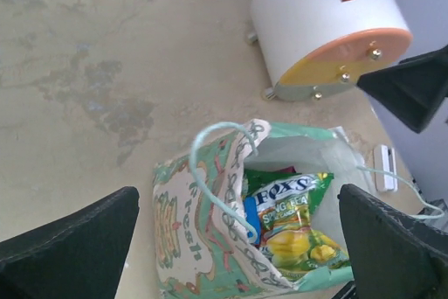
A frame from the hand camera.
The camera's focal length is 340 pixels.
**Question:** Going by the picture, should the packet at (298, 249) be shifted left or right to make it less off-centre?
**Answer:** Left.

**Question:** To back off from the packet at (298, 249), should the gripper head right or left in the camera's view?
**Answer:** Left.

